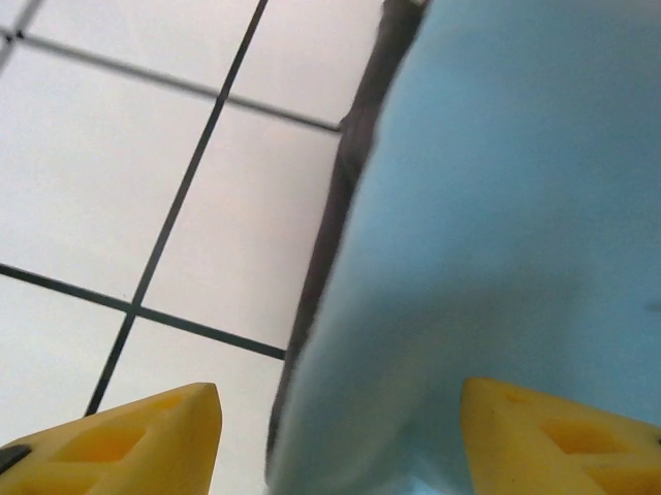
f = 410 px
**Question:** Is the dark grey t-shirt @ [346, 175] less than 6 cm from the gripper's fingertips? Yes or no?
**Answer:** no

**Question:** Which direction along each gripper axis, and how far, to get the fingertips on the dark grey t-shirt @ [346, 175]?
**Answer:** right: 0.4 cm; up: 2.6 cm; forward: 9.3 cm

